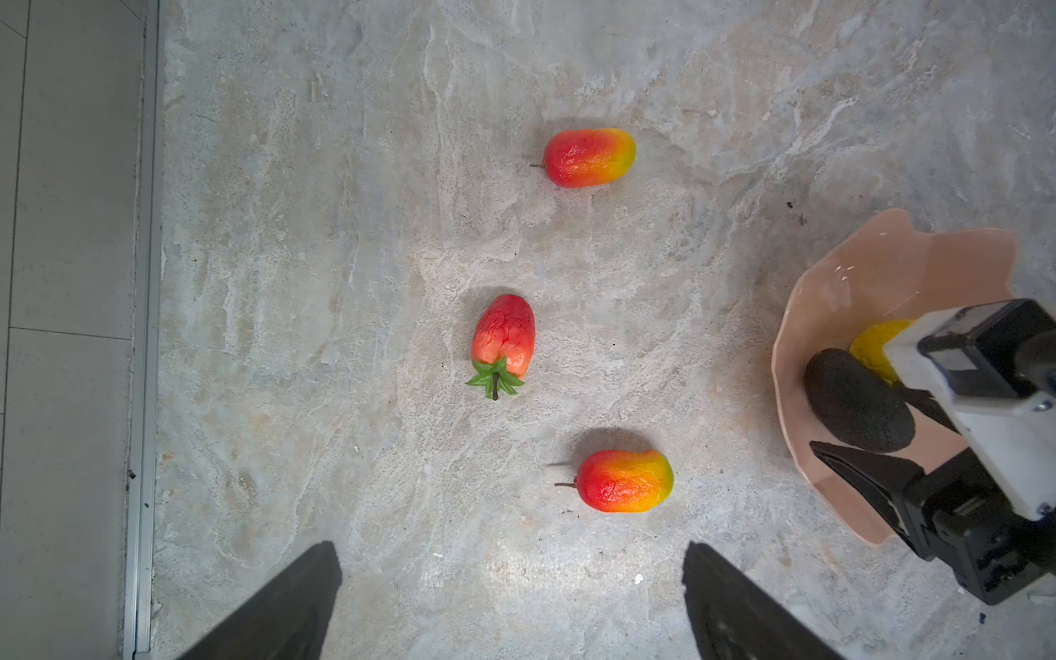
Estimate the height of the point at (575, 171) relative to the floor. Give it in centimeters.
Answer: 3 centimeters
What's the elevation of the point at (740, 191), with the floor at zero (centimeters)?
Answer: 0 centimeters
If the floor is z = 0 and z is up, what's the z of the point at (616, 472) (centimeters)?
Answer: 2 centimeters
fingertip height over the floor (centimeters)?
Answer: 23 centimeters
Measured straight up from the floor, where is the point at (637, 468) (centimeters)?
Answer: 2 centimeters
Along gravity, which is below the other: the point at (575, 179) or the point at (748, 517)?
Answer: the point at (748, 517)
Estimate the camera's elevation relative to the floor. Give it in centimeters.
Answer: 33 centimeters
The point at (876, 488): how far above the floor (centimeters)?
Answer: 10 centimeters
